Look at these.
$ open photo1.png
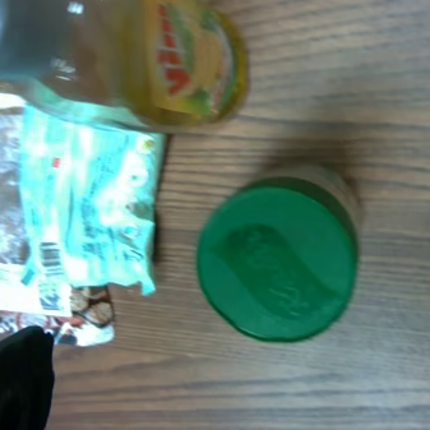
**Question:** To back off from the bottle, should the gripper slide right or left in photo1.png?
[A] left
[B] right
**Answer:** B

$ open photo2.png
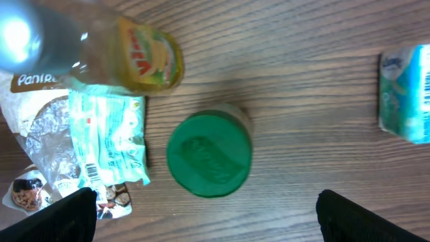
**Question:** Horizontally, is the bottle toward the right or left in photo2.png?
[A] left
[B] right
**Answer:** A

